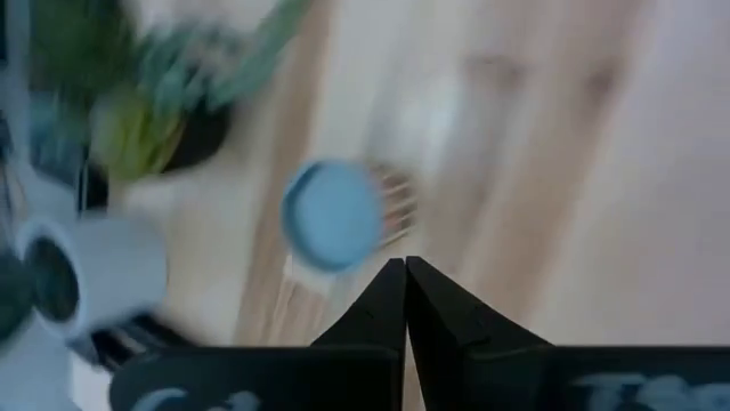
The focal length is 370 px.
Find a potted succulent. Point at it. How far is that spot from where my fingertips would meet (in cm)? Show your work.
Where the fingertips would meet: at (402, 274), depth: about 11.0 cm
Potted succulent: at (84, 267), depth: about 28.8 cm
Forward = object depth - fingertip depth = 28.8 - 11.0 = 17.8 cm
Right of the fingertips: about -23.4 cm
Down from the fingertips: about 2.7 cm
Straight-line distance = sqrt(forward^2 + right^2 + down^2) = sqrt(17.8^2 + (-23.4)^2 + 2.7^2) = 29.5 cm
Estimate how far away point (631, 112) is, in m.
0.186
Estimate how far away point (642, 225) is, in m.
0.190
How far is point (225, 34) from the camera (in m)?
0.279
